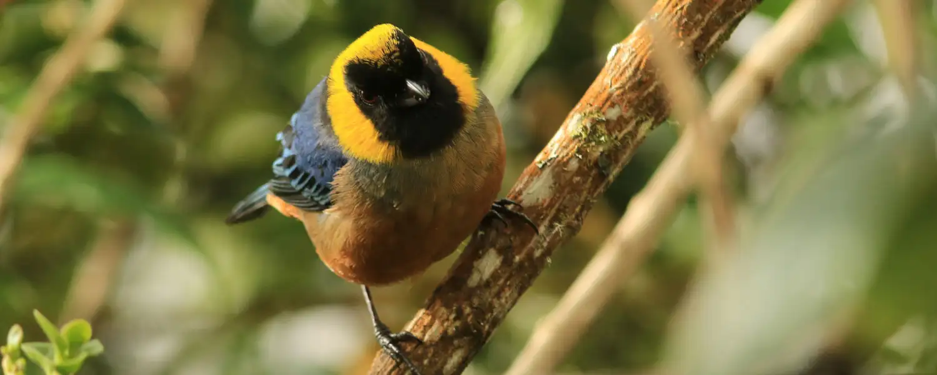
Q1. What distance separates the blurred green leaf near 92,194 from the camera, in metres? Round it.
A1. 0.35 metres

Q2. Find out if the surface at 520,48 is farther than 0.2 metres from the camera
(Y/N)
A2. Y

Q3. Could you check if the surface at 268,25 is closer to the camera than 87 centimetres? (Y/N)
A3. Y

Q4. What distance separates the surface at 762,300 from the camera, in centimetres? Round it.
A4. 17 centimetres

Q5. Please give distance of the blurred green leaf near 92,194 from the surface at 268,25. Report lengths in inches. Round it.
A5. 4 inches

